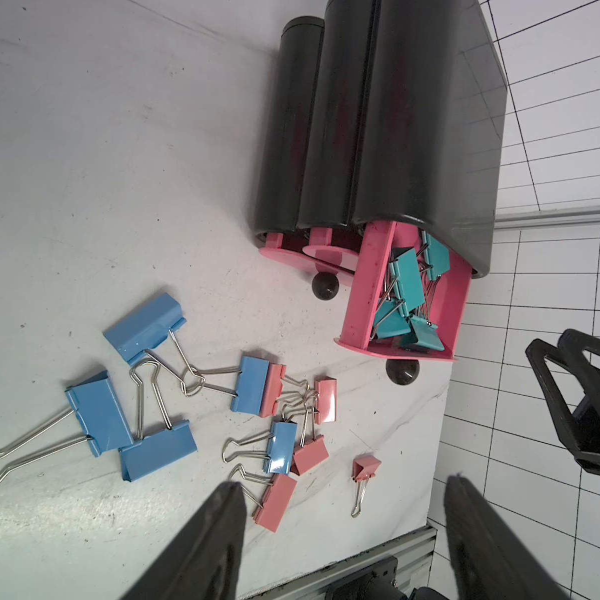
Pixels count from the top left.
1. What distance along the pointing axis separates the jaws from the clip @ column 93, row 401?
roughly 114 millimeters
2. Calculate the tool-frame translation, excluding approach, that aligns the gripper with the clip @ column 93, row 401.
left 163 millimeters and down 73 millimeters
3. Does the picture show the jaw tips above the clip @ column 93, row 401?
no
